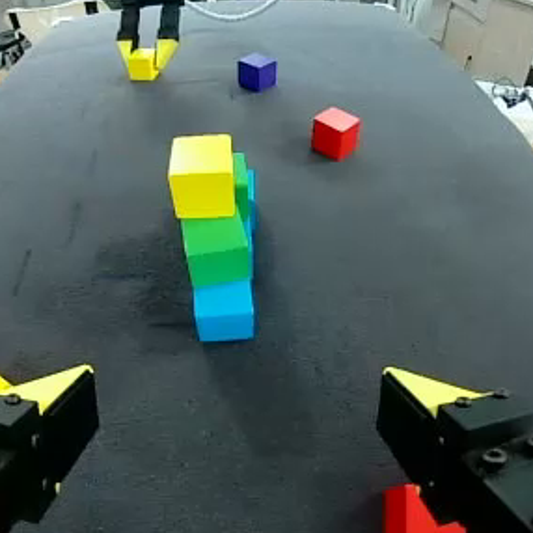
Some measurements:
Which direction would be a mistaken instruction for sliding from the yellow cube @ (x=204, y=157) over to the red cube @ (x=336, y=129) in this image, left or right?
left
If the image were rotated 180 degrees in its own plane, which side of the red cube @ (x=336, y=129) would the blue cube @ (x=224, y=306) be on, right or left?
right
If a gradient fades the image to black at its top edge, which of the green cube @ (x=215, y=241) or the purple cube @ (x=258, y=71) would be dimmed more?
the purple cube
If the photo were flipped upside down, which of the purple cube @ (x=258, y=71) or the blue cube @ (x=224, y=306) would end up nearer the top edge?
the blue cube
